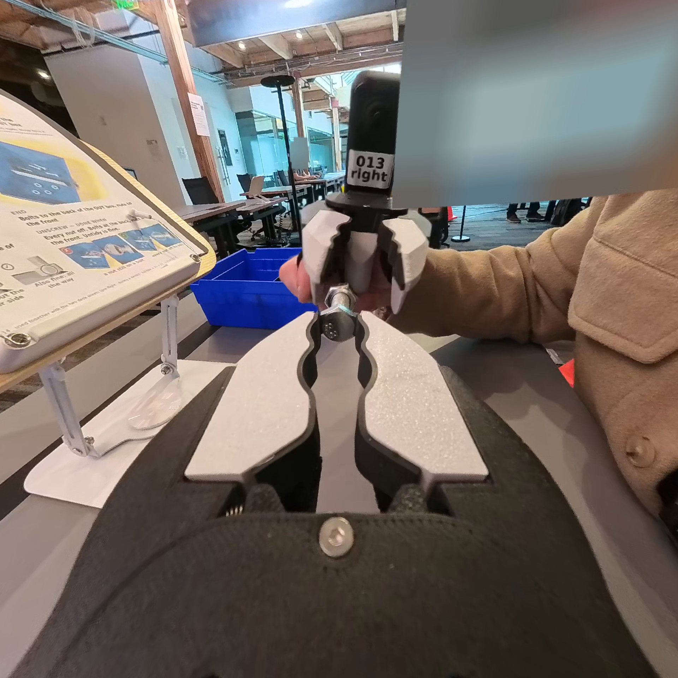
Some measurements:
As the crow flies, pixel (142, 65) to the silver bolt at (335, 326) is 760 centimetres.
Between the blue bin at (249, 293) and the white stand at (62, 406), the one more in the foreground is the white stand.
For the nut at (339, 293) versus the grey table at (495, 370), closer to the camera is the nut.
